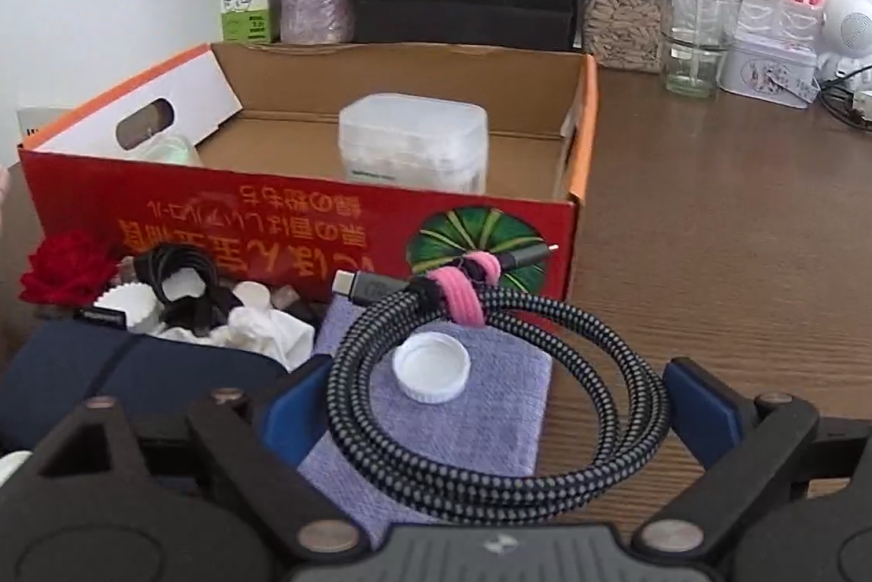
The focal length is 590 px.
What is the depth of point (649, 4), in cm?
59.2
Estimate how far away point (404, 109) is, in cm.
26.6
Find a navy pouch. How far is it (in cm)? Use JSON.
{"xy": [123, 381], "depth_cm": 17.6}
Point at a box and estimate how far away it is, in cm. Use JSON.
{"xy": [297, 224], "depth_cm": 24.6}
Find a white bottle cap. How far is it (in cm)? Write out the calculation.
Pixel: (430, 365)
Edge pixels: (392, 368), (471, 368)
Span in the image = 471 - 392 = 79 px
Real span ≈ 3.1 cm
Distance = focal length · real span / span in the image = 590 · 3.1 / 79 = 23.2 cm
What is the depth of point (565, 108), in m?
0.433
